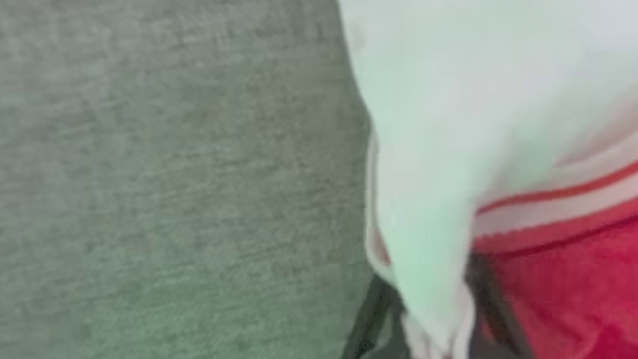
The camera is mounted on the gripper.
the point at 115,140 distance to camera (metres): 0.099
estimated depth of the point at 205,305 (metres): 0.101
measured depth of the point at 297,295 (metres): 0.099
